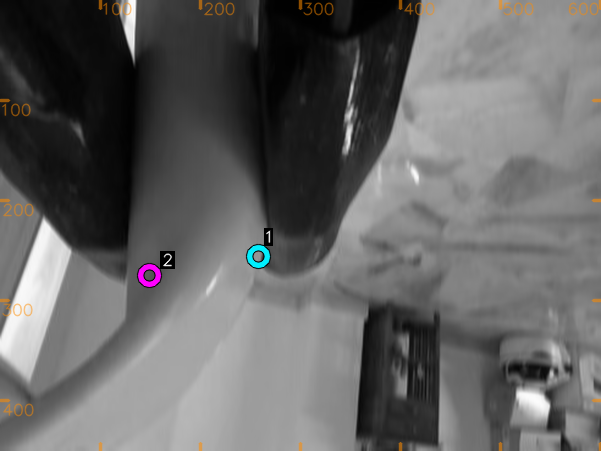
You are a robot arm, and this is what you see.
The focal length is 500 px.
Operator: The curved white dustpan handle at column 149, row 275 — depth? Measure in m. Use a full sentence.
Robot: From the lens, the curved white dustpan handle at column 149, row 275 is about 0.063m away.
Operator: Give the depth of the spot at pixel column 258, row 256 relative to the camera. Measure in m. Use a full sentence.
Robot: The distance between the lens and the spot at pixel column 258, row 256 is 0.070m.
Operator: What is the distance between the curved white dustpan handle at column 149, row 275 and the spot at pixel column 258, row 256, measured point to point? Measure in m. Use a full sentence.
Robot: The distance of the curved white dustpan handle at column 149, row 275 from the spot at pixel column 258, row 256 is about 0.015m.
